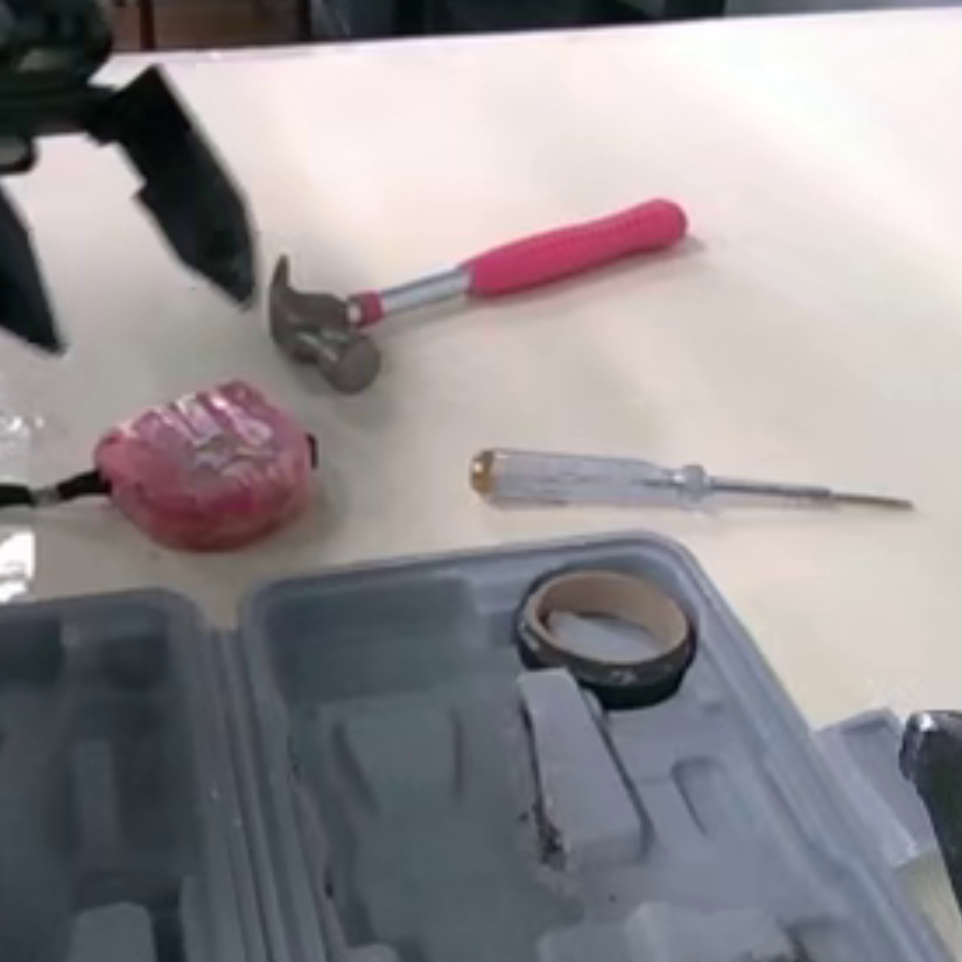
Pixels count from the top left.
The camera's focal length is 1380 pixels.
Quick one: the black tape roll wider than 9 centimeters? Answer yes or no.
no
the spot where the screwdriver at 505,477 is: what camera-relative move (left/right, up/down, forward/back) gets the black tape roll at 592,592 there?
1 centimeter left, 4 centimeters up, 5 centimeters forward
